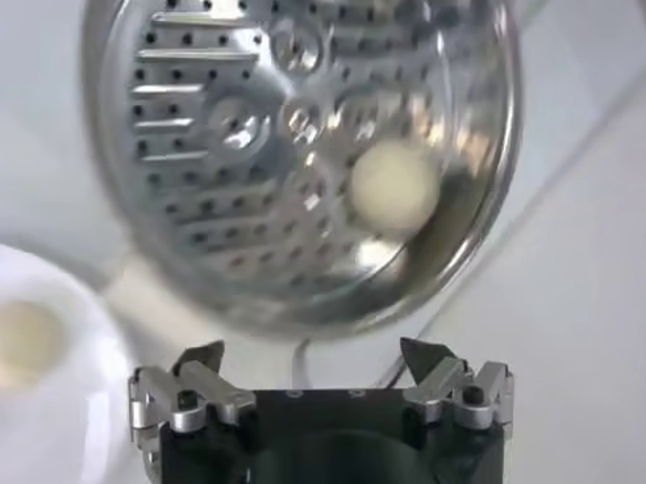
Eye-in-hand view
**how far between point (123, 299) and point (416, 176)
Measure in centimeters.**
The real-world distance between point (123, 299) and point (416, 176) is approximately 22.0 centimeters.

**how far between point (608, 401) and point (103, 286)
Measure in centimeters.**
The real-world distance between point (608, 401) and point (103, 286) is approximately 74.6 centimeters.

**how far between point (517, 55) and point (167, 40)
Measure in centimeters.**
The real-world distance between point (517, 55) and point (167, 40) is approximately 24.7 centimeters.

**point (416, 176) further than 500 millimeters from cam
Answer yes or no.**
No.

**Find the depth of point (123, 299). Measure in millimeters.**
The distance from the camera to point (123, 299) is 255 millimeters.

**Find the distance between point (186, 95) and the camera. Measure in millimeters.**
Point (186, 95) lies at roughly 297 millimeters from the camera.

